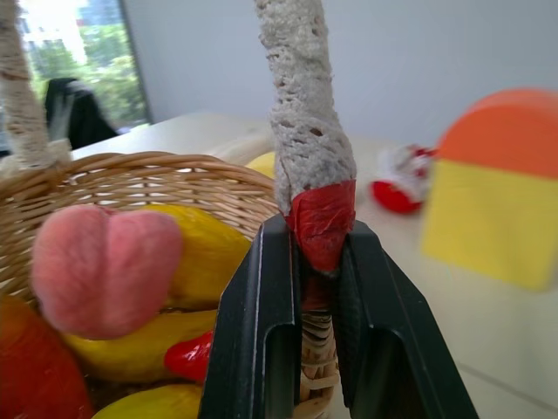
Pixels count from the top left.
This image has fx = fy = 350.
1. From this vantage point, how far off is the surface at (287, 117)?
[A] 7.3 cm [B] 3.7 cm [C] 1.9 cm
A
2. Say which is more distant from the camera: the surface at (133, 382) or the surface at (88, 161).
[A] the surface at (88, 161) [B] the surface at (133, 382)
A
3. Compute the norm of the vector from the surface at (159, 364) to the surface at (88, 161).
[A] 14.0 cm [B] 29.4 cm
A
4. Is the surface at (35, 121) less than 40 cm from the camera?
[A] Yes [B] No
A
5. Compare the depth of the surface at (323, 61) and the surface at (135, 252). Which is farther?
[A] the surface at (323, 61) [B] the surface at (135, 252)
B
6. Give the depth of the surface at (159, 364) relative to the camera.
[A] 25.9 cm [B] 6.9 cm [C] 16.6 cm [D] 10.7 cm
C
